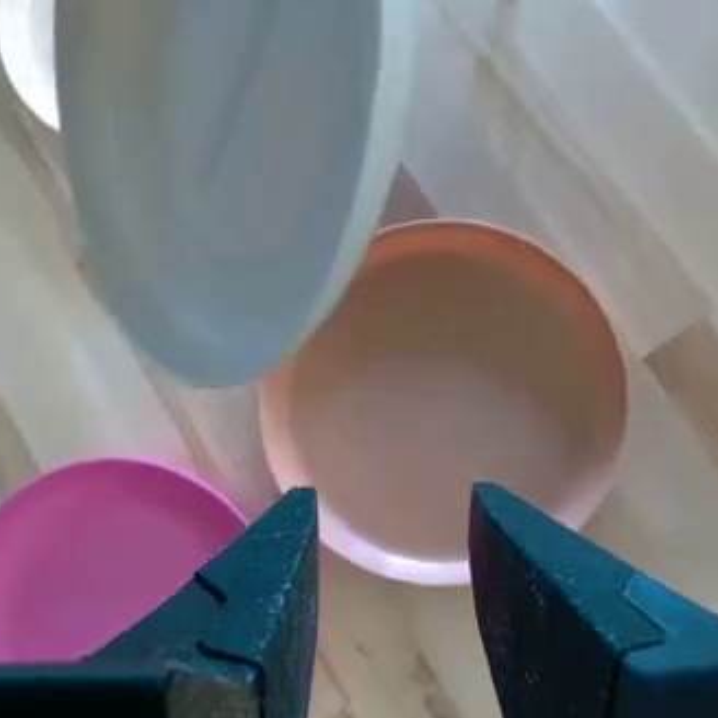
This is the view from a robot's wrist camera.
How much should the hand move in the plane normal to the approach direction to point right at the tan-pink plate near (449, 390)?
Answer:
Go 5.4 cm to the right and 7.4 cm down.
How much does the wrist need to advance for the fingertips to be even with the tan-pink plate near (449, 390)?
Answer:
The tan-pink plate near (449, 390) is 25.9 cm ahead.
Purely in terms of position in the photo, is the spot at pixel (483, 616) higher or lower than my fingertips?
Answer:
In the photo, the spot at pixel (483, 616) appears lower than the fingertips.
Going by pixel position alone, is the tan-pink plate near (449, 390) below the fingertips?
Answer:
No.
